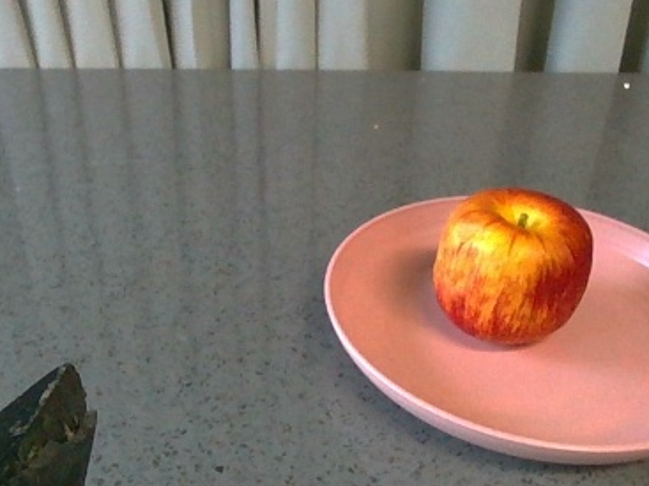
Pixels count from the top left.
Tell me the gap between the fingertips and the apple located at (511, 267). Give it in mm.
214 millimeters.
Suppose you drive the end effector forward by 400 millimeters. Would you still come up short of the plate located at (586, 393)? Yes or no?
No.
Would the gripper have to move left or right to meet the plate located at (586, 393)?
Right.
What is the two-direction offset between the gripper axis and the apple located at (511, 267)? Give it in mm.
Right by 79 millimeters, then down by 96 millimeters.
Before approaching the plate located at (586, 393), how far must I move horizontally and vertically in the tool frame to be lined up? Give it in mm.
Right by 115 millimeters, then down by 150 millimeters.
